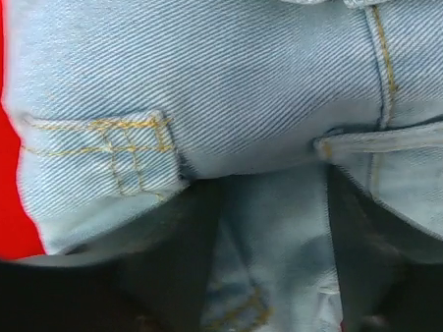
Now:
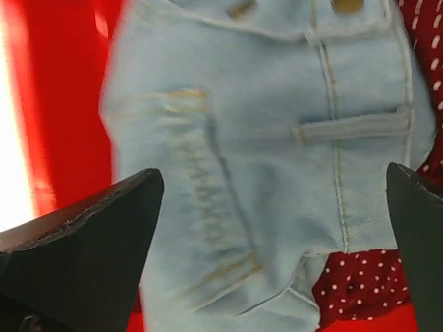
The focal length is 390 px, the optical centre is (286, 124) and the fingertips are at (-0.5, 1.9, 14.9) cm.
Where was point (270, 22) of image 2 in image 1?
out of view
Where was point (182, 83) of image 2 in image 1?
[117, 101]
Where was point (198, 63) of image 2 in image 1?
[144, 57]
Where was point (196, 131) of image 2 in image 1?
[153, 183]
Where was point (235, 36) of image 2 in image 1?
out of view
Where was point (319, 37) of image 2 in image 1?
out of view
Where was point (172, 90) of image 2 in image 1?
[101, 116]
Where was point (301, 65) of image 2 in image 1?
[332, 49]
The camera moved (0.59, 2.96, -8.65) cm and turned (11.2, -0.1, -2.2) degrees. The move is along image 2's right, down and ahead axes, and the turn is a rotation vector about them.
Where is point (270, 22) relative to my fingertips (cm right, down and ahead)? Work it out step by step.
Same point in image 1: out of view, so can't triangulate
Depth by eye ≈ 19.1 cm
Right of the camera = (x − centre x) × depth / focal length = (270 − 286) × 19.1 / 390 = -0.8 cm
Down from the camera = (y − centre y) × depth / focal length = (22 − 124) × 19.1 / 390 = -5.0 cm
From the fingertips = (right, down, depth) − fingertips = (-0.8, -5.0, 19.1) − (-0.5, 1.9, 14.9) = (-0.3, -6.9, 4.2) cm
Is that point where the fingertips would close? no
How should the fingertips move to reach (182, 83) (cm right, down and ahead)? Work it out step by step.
Same point in image 1: (117, 101)
Lens distortion: small
Corrected for the turn = (117, 101) rotated by (-11.2, 0.1, 2.2) degrees = (116, 171)
Disparity in y = 171 − 83 = 88 px
Pixels from centre = 171 − 124 = 47 px
Depth = (focal length × move down − pixels from centre × move ahead) / disparity = (390 × 2.96 − 47 × (-8.65)) / 88 = (1154.4 − (-406.55)) / 88 = 1560.95 / 88 = 17.7 cm
Right of the camera = (x − centre x) × depth / focal length = (182 − 286) × 17.7 / 390 = -4.7 cm
Down from the camera = (y − centre y) × depth / focal length = (83 − 124) × 17.7 / 390 = -1.9 cm
From the fingertips = (right, down, depth) − fingertips = (-4.7, -1.9, 17.7) − (-0.5, 1.9, 14.9) = (-4.2, -3.8, 2.8) cm
Is that point where the fingertips would close? no
